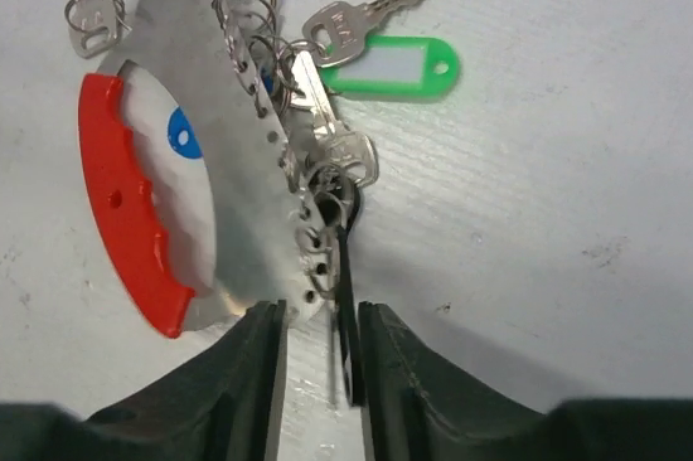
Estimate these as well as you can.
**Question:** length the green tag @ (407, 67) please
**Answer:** 4.0cm.

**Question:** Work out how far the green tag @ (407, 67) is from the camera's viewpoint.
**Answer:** 19.2cm.

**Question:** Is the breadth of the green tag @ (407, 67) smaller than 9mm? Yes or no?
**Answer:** No.

